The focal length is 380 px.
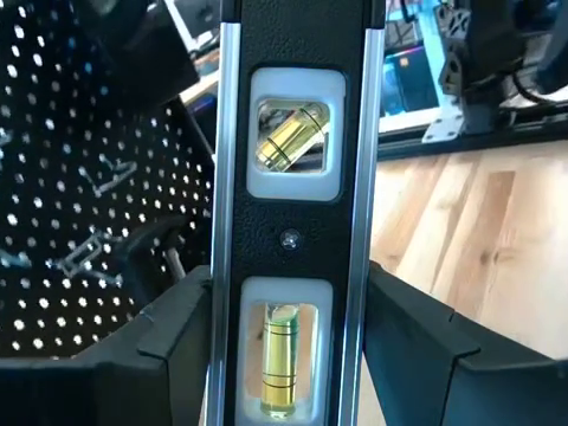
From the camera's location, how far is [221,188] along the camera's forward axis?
3.48 inches

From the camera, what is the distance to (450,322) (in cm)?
7.3

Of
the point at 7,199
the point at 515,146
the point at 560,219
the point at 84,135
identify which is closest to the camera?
the point at 7,199

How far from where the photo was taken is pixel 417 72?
7.281ft

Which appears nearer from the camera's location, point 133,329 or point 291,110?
point 133,329

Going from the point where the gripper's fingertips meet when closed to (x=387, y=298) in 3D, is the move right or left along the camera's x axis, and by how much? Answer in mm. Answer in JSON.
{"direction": "right", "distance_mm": 20}

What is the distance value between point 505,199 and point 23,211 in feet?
1.618

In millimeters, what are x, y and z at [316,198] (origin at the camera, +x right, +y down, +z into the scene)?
(7, -3, 89)

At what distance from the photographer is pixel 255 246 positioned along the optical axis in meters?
0.089

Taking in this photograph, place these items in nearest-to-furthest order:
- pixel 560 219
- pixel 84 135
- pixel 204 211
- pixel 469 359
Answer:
pixel 469 359, pixel 84 135, pixel 560 219, pixel 204 211

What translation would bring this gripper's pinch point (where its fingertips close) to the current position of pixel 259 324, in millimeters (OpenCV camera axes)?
(-8, 7, -19)

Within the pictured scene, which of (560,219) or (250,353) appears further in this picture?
(560,219)

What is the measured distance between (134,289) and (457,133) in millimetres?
492

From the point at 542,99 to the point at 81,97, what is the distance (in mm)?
569

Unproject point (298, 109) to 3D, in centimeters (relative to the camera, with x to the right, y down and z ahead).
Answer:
(0.3, -2.4, 8.9)

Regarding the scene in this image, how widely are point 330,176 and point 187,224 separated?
0.389m

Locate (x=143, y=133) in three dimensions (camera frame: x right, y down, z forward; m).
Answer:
(-0.153, -0.087, 0.408)

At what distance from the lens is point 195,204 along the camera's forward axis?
466 mm

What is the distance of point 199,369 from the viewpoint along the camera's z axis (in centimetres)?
7.9

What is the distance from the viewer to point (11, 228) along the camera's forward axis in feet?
1.001

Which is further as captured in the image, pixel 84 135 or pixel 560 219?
pixel 560 219

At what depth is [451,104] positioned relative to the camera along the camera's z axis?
0.651 m

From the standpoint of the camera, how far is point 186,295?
0.081m

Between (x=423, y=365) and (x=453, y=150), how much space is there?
0.563m

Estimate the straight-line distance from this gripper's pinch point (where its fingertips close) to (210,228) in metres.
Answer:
0.380

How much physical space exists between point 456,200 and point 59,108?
44.8cm

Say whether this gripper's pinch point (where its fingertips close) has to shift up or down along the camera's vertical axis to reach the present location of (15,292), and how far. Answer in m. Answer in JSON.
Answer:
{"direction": "down", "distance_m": 0.048}
